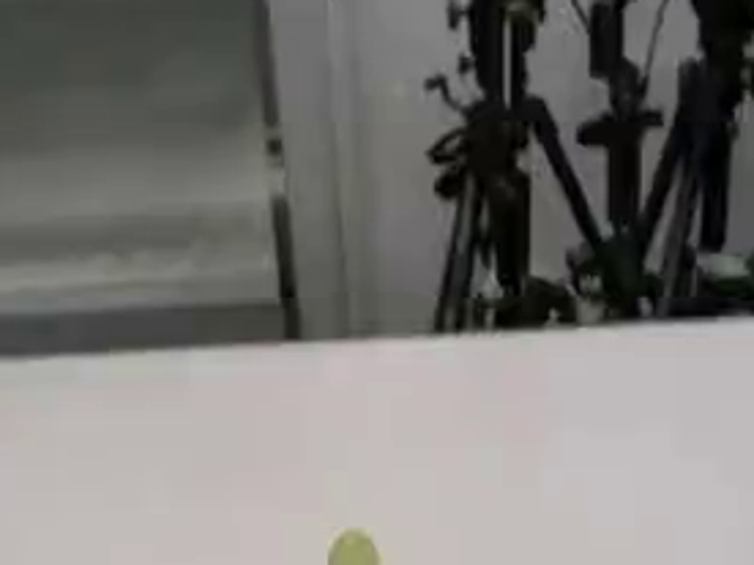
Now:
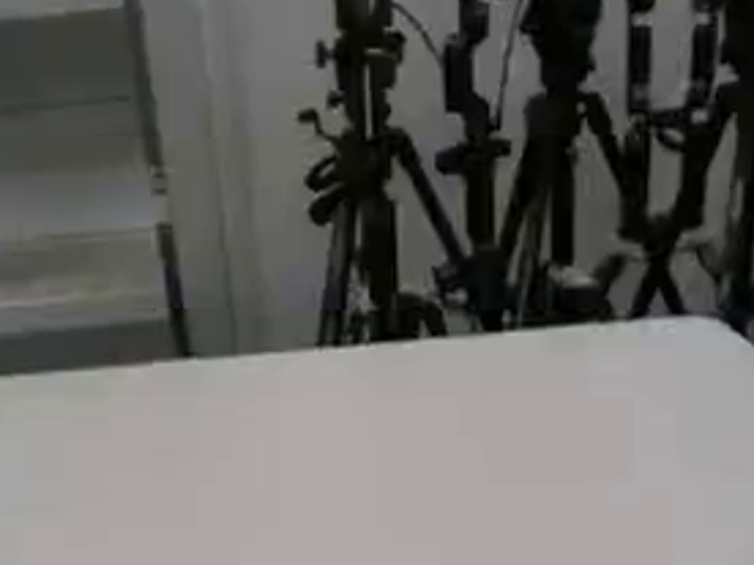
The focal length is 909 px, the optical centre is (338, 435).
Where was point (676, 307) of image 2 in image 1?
out of view
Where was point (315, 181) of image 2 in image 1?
[440, 154]
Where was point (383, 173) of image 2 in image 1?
[517, 145]
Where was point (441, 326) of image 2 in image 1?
[572, 314]
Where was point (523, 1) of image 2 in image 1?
out of view
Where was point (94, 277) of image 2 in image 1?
[203, 252]
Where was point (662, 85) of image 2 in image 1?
out of view
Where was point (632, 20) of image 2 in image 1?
out of view
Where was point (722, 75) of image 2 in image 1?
out of view
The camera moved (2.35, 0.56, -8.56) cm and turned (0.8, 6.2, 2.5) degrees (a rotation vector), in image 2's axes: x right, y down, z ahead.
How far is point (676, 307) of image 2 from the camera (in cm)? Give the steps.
Match in image 1: out of view, so can't triangulate
Estimated depth ~ 131.4 cm
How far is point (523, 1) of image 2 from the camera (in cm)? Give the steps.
Match in image 1: out of view, so can't triangulate
Estimated depth ~ 120.0 cm
